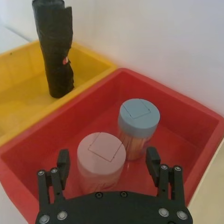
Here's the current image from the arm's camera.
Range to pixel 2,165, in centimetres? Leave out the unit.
16.5
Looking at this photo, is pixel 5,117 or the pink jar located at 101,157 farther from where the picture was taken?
pixel 5,117
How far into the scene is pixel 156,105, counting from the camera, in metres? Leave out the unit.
0.284
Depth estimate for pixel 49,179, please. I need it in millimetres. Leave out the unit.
140
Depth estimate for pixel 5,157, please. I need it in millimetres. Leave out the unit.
176
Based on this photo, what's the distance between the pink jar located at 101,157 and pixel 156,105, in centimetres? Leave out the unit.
15.4
